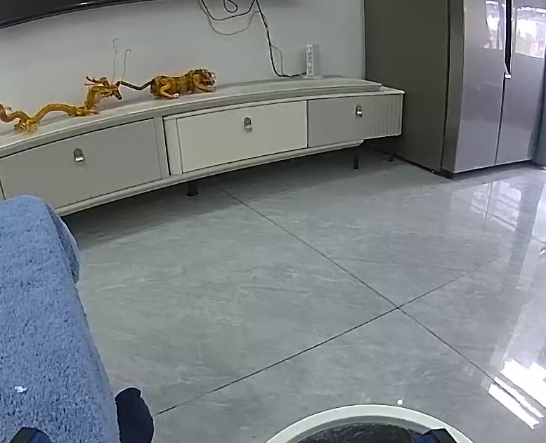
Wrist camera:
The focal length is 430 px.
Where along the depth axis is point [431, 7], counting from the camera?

about 171.8 centimeters

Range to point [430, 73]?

about 185.5 centimeters

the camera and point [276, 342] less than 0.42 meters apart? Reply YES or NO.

NO

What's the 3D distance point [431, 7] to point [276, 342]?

about 166.0 centimeters

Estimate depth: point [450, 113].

about 183.7 centimeters

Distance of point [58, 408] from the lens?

about 19.0 centimeters

